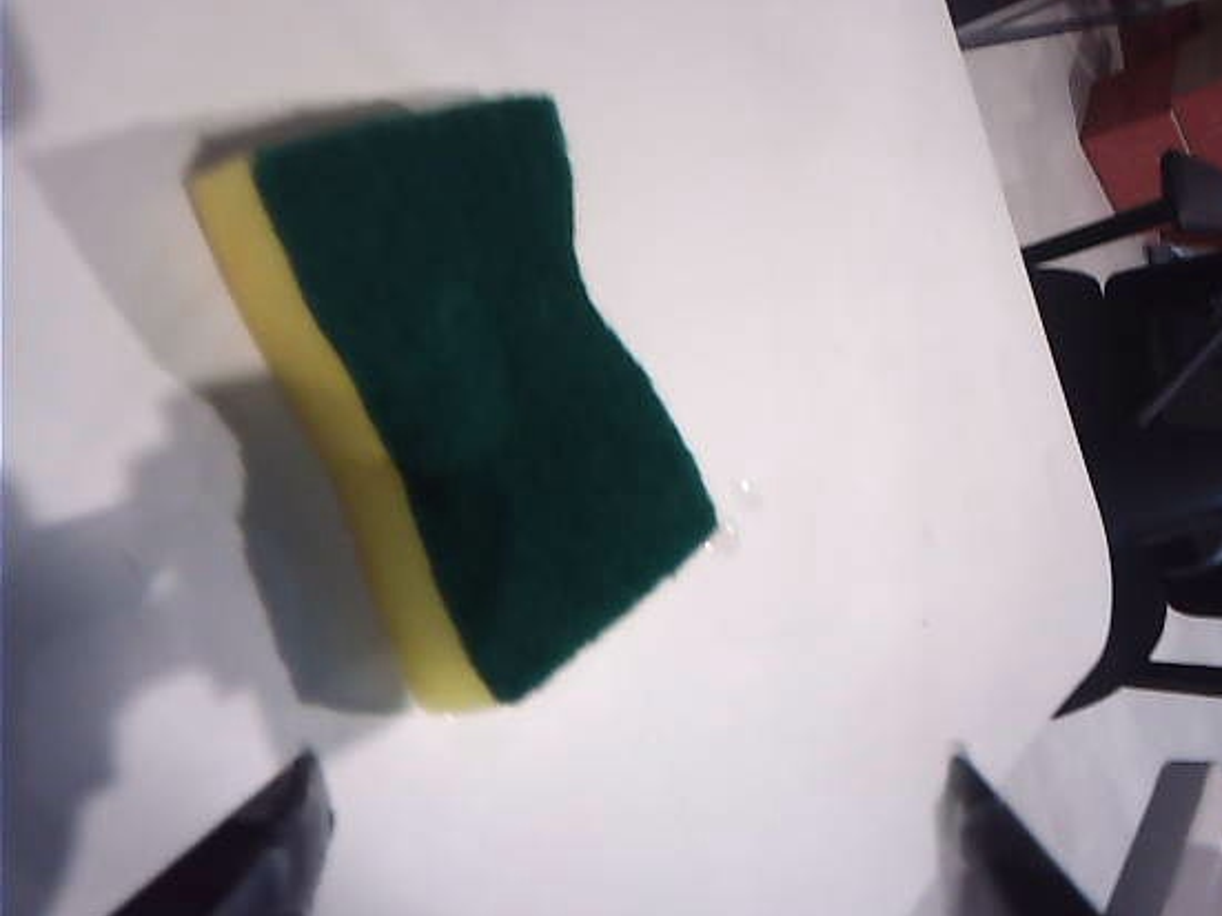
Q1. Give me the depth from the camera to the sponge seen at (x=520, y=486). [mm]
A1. Around 186 mm

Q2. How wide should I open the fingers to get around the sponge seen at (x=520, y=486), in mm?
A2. Around 61 mm

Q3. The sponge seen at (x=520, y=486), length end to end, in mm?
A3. Around 100 mm

